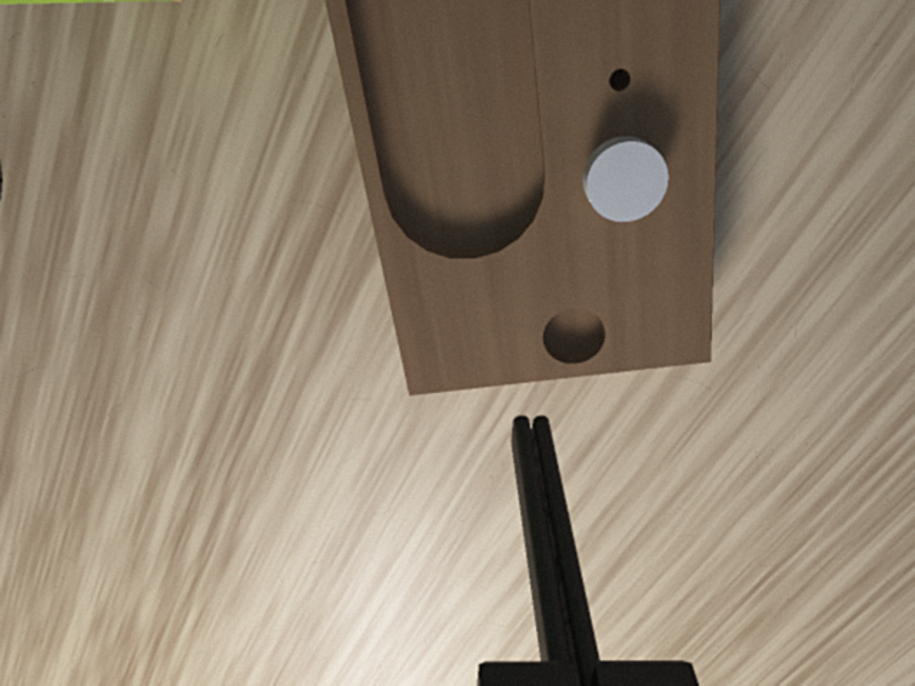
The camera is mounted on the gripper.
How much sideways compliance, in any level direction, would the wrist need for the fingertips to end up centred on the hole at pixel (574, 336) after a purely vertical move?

1.4 inches

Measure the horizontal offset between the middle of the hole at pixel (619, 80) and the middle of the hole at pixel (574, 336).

3.5 inches

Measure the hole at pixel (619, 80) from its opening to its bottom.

0.5 inches

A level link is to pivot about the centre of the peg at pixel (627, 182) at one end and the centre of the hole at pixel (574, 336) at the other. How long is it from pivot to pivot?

2.4 inches

